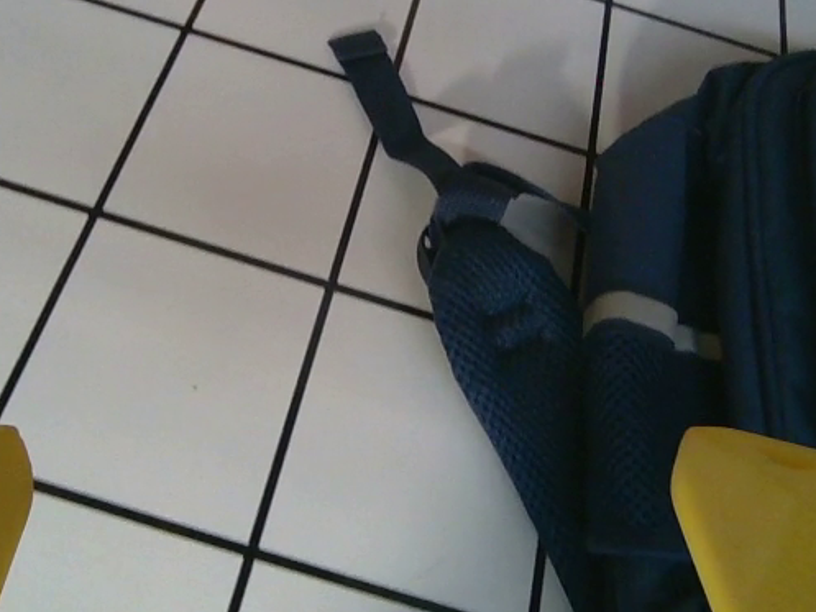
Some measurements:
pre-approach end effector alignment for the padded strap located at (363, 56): 0.8 cm to the right, 0.6 cm up
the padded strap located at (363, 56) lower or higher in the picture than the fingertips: higher
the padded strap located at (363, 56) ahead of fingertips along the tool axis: 24.3 cm
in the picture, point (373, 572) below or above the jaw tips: below
